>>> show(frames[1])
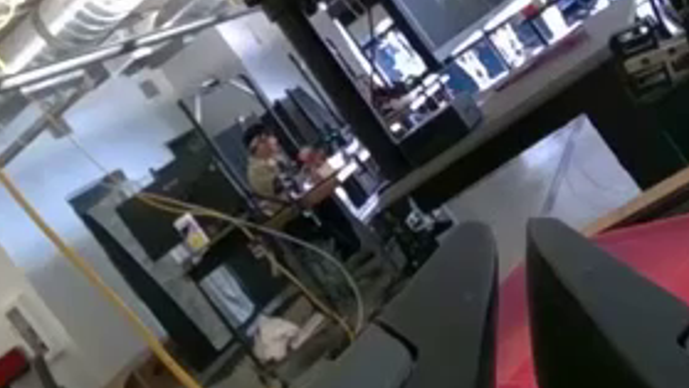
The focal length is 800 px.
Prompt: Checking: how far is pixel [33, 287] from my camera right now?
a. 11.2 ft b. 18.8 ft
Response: b.

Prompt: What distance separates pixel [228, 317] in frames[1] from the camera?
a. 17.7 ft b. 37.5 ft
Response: a.

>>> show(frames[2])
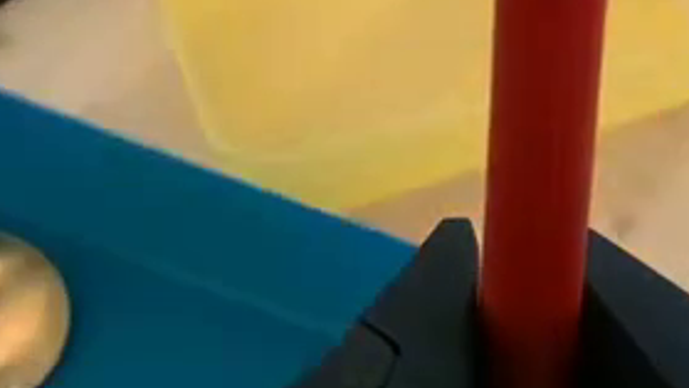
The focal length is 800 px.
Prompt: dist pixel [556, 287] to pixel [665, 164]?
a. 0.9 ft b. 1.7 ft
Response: a.

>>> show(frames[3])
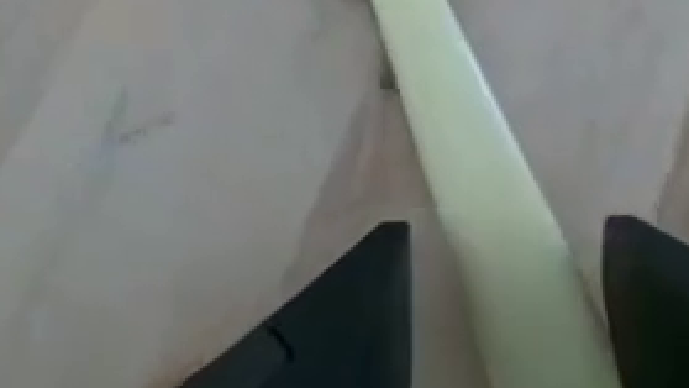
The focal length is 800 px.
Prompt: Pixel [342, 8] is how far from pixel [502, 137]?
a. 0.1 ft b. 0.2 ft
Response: a.

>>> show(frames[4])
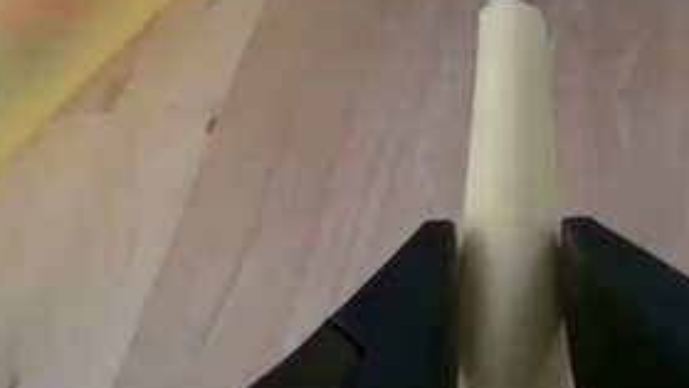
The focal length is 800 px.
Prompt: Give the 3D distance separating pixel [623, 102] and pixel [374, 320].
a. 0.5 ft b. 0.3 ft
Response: b.

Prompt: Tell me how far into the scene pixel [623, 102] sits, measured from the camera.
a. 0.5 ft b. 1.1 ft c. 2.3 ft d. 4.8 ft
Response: a.

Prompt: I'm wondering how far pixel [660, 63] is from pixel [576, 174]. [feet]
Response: 0.1 ft

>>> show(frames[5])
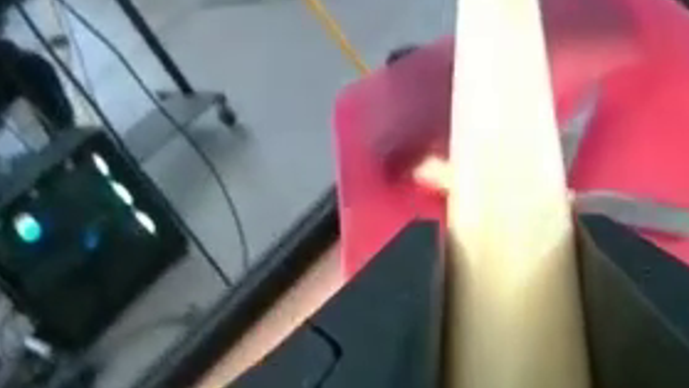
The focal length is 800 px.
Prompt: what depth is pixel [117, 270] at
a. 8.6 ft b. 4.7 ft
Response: a.

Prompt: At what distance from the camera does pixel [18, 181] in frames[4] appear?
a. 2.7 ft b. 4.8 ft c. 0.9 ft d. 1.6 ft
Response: c.

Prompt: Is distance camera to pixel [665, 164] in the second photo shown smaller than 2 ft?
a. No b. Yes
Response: b.

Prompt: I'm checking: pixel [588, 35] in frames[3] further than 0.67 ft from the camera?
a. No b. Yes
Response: a.

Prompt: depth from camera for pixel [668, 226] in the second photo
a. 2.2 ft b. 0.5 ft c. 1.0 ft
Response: c.

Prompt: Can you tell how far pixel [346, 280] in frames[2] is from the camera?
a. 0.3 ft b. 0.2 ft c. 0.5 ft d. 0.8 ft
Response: d.

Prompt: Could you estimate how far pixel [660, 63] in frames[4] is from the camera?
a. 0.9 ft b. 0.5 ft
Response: b.

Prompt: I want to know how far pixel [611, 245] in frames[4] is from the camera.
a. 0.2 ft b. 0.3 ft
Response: b.

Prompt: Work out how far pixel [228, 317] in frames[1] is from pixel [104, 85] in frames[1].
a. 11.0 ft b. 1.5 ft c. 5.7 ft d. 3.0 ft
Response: c.

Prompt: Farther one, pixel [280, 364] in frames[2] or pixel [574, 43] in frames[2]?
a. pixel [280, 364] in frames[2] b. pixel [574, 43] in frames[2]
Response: a.

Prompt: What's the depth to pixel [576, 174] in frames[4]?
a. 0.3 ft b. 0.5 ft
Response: b.

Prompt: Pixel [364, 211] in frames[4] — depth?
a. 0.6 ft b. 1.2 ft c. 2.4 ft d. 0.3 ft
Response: a.

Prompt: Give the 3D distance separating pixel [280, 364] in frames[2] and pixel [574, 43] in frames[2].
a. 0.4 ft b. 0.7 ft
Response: b.

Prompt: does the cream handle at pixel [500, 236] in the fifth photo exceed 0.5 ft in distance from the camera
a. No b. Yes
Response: a.

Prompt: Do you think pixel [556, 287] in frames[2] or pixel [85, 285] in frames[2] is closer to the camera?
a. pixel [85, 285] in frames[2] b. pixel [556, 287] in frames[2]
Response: b.

